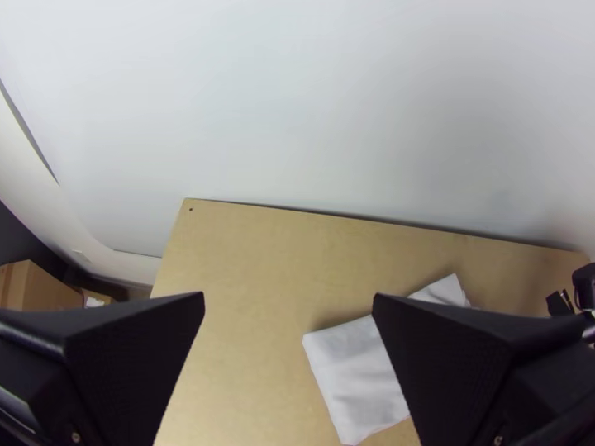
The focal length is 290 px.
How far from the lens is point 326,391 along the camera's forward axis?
0.381 meters

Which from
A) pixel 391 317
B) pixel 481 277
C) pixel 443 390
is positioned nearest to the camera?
pixel 443 390

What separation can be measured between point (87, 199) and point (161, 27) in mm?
551

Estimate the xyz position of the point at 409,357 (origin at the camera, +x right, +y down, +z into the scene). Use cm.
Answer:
(3.5, 4.1, 7.6)

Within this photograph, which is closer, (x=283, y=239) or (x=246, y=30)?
(x=246, y=30)

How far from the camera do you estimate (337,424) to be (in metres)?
0.352

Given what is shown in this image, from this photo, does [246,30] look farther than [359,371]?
No

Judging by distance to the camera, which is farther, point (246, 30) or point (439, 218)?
point (439, 218)

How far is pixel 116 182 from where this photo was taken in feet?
1.784

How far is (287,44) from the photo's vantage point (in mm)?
300

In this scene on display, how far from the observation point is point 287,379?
39.0 centimetres

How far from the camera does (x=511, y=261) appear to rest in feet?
1.741

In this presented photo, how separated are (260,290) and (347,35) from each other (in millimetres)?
403

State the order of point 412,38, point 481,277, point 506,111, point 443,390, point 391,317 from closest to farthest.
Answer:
1. point 443,390
2. point 391,317
3. point 412,38
4. point 506,111
5. point 481,277

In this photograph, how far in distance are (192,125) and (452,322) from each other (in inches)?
17.70

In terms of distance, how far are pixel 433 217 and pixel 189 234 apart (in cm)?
50.1

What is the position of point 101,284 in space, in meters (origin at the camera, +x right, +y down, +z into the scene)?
(-1.032, 0.324, 1.224)

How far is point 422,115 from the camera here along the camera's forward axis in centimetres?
36.7

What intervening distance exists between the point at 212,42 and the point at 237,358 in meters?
0.453

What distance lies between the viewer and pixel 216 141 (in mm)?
443

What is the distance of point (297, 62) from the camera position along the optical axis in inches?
12.66

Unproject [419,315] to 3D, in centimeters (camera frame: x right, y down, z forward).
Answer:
(3.5, 2.6, 7.3)

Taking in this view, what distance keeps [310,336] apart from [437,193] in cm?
35.4
